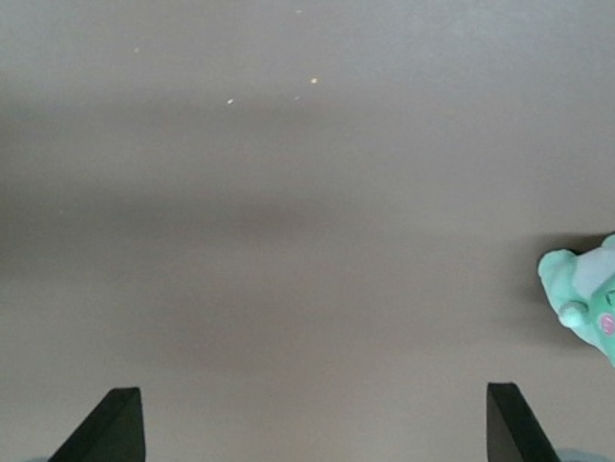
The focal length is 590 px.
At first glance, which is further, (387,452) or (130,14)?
(387,452)

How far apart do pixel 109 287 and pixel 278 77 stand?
27.7cm

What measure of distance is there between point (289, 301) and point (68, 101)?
0.944ft

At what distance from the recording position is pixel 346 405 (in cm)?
63.2

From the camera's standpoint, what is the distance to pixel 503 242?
0.560m

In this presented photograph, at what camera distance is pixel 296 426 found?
64.6 cm

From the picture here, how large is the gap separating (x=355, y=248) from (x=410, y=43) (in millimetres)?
203

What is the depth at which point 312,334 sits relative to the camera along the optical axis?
0.612 metres

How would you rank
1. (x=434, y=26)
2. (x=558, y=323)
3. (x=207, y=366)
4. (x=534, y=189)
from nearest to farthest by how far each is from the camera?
(x=434, y=26) → (x=534, y=189) → (x=558, y=323) → (x=207, y=366)

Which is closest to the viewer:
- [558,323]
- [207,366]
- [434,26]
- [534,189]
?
[434,26]

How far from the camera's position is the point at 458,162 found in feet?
1.775

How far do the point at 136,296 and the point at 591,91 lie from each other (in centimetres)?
48.8

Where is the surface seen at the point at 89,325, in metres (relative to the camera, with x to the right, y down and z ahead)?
(-0.225, 0.097, 0.635)

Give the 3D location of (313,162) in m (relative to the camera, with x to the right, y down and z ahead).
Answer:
(0.006, -0.066, 0.557)

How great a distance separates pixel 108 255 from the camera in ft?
1.999

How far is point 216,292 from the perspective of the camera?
0.608m

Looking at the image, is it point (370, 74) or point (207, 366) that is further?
point (207, 366)

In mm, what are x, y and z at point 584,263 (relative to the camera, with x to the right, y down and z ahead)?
(247, 29, 507)

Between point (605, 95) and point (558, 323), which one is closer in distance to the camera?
point (605, 95)

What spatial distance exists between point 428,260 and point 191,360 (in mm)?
269

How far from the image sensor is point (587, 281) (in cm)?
47.9

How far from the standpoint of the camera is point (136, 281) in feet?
2.017

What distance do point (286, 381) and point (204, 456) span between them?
0.435 ft
